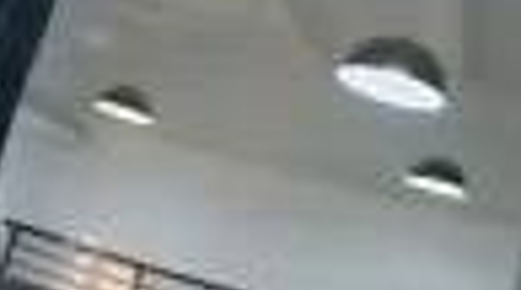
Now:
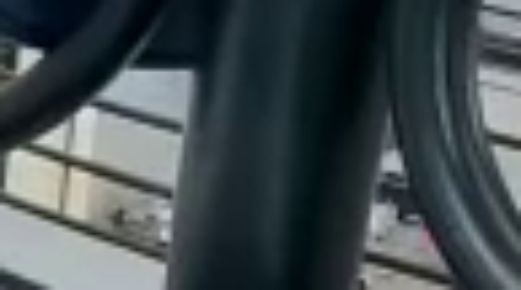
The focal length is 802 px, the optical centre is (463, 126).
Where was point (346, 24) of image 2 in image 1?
out of view
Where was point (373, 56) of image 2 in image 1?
out of view
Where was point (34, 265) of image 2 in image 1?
out of view
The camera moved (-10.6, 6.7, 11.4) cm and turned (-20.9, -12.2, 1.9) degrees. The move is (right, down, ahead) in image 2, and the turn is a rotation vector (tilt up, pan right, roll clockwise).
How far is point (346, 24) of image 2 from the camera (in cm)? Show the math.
In image 1: out of view, so can't triangulate
Depth ~ 11.2 cm
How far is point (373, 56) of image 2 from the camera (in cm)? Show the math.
In image 1: out of view, so can't triangulate
Depth ~ 11.4 cm
